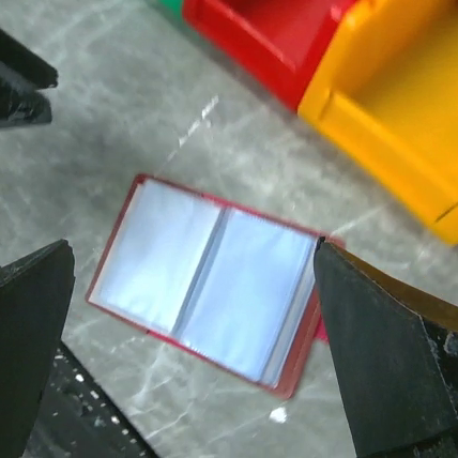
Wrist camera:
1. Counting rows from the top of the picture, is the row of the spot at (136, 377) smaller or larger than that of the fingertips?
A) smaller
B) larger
B)
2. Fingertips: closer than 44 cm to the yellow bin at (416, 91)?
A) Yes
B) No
A)
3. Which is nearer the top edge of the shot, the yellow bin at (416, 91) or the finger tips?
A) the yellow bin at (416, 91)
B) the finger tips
A)
